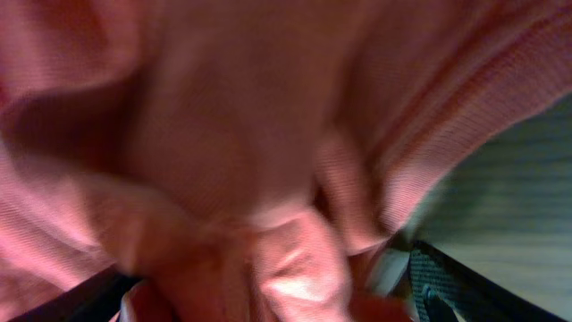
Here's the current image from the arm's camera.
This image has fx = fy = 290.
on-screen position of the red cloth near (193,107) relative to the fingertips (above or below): above
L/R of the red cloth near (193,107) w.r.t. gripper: left
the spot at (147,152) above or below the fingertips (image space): above
